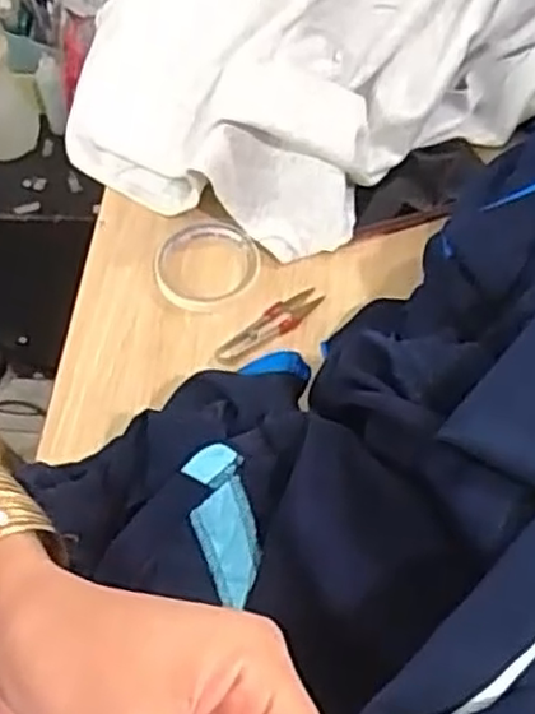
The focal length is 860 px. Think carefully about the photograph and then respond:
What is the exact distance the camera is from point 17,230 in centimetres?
122.8

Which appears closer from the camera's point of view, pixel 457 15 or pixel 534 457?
pixel 534 457

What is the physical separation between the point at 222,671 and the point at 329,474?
10.52 inches

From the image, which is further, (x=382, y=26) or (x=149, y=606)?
(x=382, y=26)

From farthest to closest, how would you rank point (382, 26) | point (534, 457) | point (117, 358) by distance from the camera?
point (382, 26)
point (117, 358)
point (534, 457)

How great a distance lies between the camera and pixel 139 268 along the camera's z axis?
723 mm

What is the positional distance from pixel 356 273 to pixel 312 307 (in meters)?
0.050

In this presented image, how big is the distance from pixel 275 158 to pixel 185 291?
13.1 cm

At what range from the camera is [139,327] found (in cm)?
69.2

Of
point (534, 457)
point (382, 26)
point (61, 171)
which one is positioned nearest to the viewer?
point (534, 457)

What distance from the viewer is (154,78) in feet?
2.715

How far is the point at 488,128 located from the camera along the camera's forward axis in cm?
79.6

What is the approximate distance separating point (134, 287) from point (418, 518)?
14.53 inches

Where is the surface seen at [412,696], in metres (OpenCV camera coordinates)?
(0.056, 0.132, 0.331)

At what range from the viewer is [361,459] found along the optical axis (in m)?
0.487

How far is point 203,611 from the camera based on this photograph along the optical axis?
0.246 metres

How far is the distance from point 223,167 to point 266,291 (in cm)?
10.5

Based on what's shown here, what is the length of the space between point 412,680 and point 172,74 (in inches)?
25.17

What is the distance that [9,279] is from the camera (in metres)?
1.241

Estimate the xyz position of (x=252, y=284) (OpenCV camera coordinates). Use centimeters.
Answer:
(-1.2, -5.9, 71.3)

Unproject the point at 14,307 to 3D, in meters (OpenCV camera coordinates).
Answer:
(-0.368, -0.071, 1.247)

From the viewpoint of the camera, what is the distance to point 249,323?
2.278 ft

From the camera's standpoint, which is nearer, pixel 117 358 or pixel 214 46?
pixel 117 358
